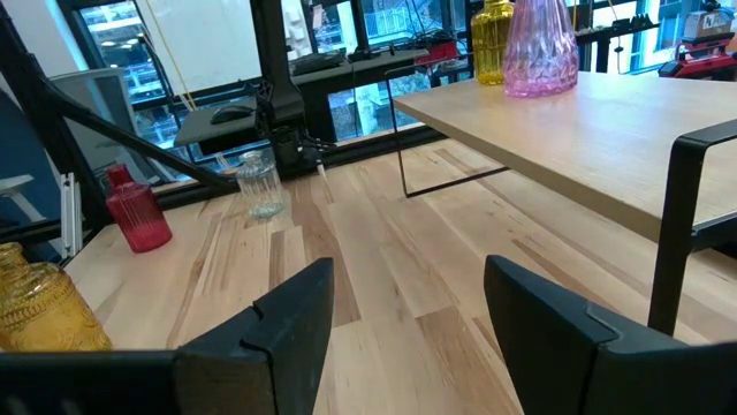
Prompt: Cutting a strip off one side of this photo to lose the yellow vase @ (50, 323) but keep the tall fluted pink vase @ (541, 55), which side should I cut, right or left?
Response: left

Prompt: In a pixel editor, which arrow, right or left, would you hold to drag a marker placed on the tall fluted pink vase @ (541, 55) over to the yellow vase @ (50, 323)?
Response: left

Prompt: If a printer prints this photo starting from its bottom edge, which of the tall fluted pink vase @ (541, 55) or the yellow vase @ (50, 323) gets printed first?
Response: the yellow vase

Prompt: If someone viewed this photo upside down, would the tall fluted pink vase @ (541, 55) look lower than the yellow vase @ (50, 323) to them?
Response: yes

